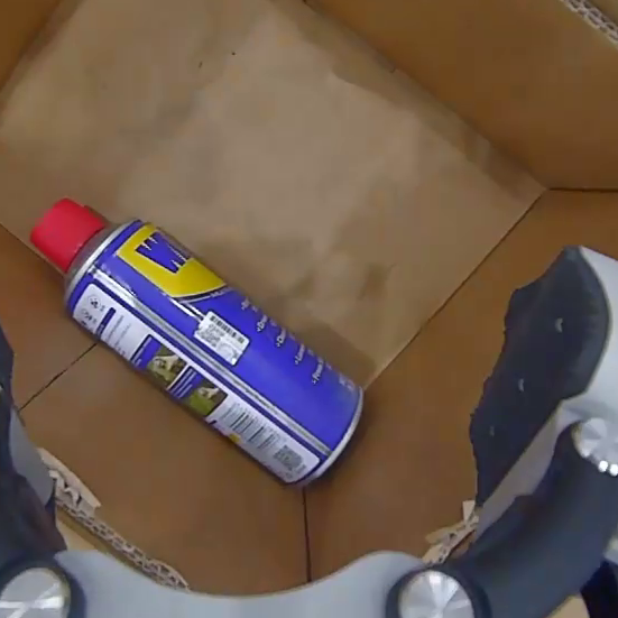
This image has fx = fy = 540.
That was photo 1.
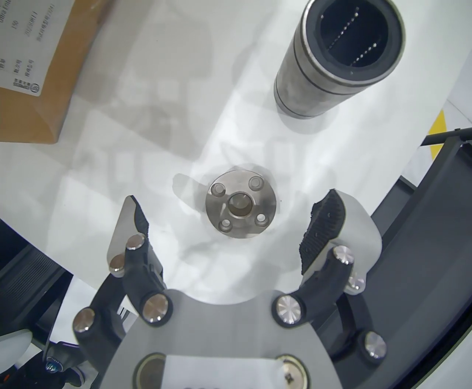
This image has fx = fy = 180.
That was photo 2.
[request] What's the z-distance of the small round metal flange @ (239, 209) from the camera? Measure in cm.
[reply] 14.3
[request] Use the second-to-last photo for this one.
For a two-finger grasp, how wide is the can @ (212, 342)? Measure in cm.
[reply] 6.3
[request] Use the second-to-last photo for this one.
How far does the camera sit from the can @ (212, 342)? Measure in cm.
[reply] 26.5
